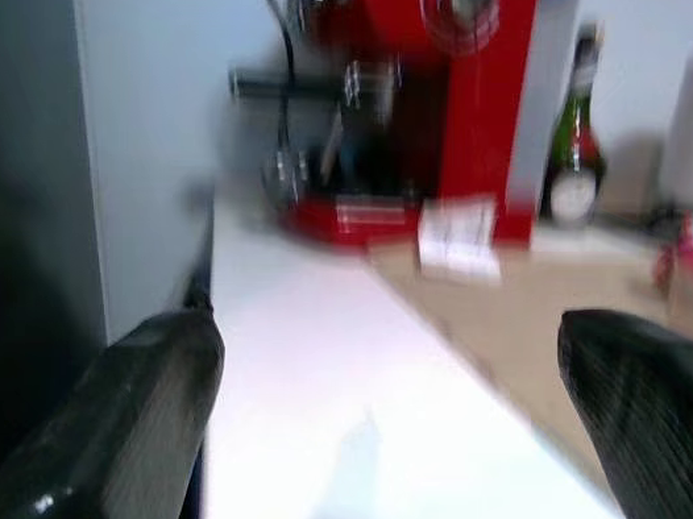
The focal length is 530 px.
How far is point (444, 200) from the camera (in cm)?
49.7
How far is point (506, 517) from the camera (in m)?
0.182
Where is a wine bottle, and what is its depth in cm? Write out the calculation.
Pixel: (576, 167)
Edge pixels: (565, 225), (600, 39)
Size in the image = sqrt((600 - 565)^2 + (225 - 39)^2) = 189 px
Actual size ≈ 22.1 cm
Distance from the camera = focal length * actual size / size in the image = 530 * 22.1 / 189 = 62.0 cm
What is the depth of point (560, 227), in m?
0.660
